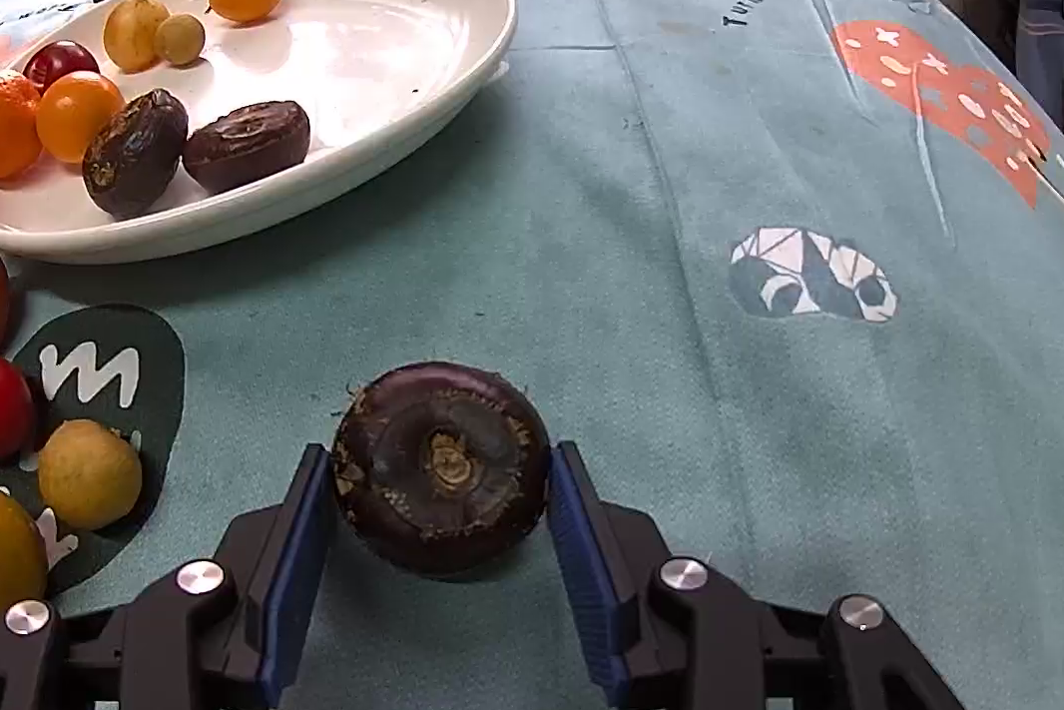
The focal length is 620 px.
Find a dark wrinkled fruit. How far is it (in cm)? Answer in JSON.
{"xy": [439, 452], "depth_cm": 11.3}
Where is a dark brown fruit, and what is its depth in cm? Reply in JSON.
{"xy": [256, 141], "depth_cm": 17.5}
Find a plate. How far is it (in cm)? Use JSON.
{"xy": [383, 33], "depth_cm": 26.8}
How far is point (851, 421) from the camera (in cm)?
11.9
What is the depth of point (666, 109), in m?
0.205
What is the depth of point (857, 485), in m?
0.113
